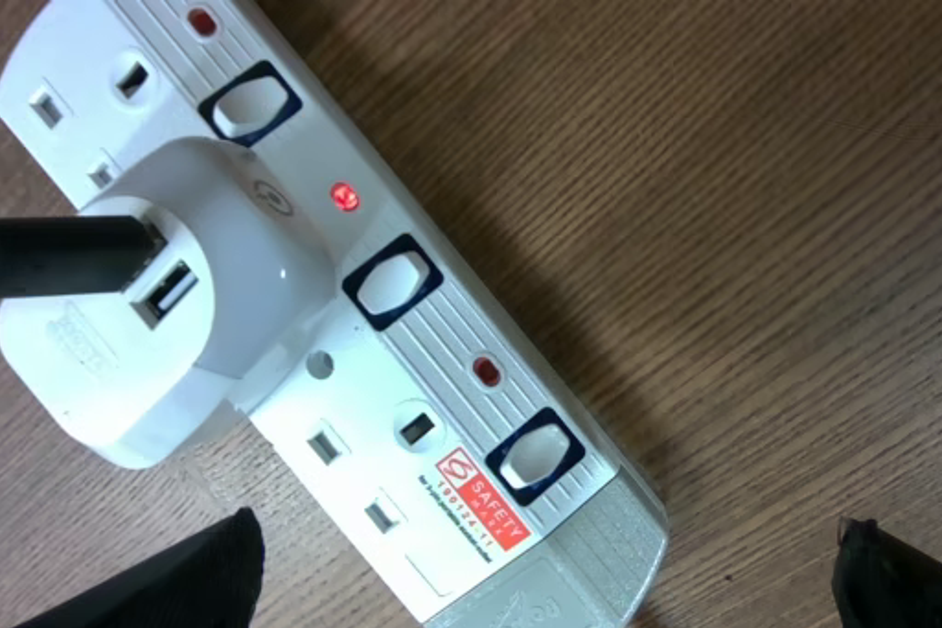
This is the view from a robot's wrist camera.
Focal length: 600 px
Q1. Next target the white adapter at pixel (142, 315): what gripper-frame move gets the fingertips there? Answer in a sentence.
A1. To bring the fingertips to the white adapter at pixel (142, 315), the gripper must move 7.8 cm left, 2.7 cm up and 3.1 cm forward.

Q2. teleop check: sideways distance from claw to the socket at pixel (427, 442)? Answer in a sentence.
A2. Seen from the wrist camera, the socket at pixel (427, 442) is offset from the fingertips by 3.0 cm left.

Q3. How much approach distance remains between the fingertips and the black charger plug at pixel (50, 258)? Answer in a sentence.
A3. Moving straight along its axis, the tool tip reaches the level of the black charger plug at pixel (50, 258) after 1.5 cm.

Q4. Is it a move to the right to line the TCP up with the black charger plug at pixel (50, 258)? Answer yes or no.
A4. no

Q5. how far do the fingers have to go forward to get to the socket at pixel (427, 442)
Answer in a sentence.
A5. The gripper's remaining advance to be level with the socket at pixel (427, 442) is 4.7 cm.

